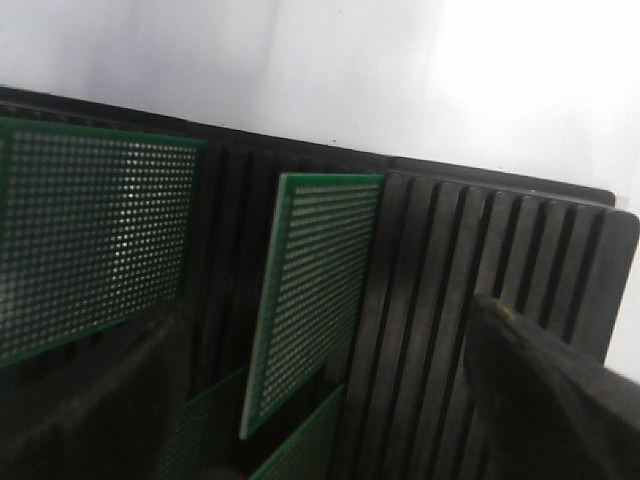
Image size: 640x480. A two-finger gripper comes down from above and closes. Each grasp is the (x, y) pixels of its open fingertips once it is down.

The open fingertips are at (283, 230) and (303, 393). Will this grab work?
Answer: No

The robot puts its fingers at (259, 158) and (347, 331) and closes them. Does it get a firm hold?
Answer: No

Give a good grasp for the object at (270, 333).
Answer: [[290, 412], [326, 147]]

